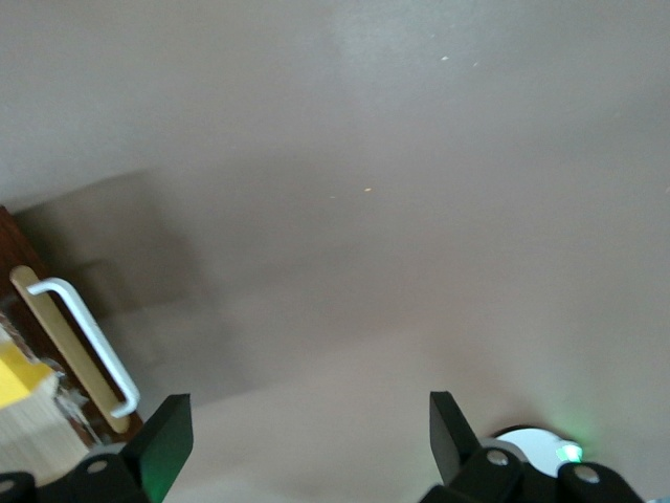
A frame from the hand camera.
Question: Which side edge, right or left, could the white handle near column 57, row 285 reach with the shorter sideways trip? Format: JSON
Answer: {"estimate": "left"}

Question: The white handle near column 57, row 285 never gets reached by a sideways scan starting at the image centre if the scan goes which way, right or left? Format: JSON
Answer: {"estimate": "right"}

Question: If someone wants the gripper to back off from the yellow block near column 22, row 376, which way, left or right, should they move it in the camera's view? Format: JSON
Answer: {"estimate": "right"}

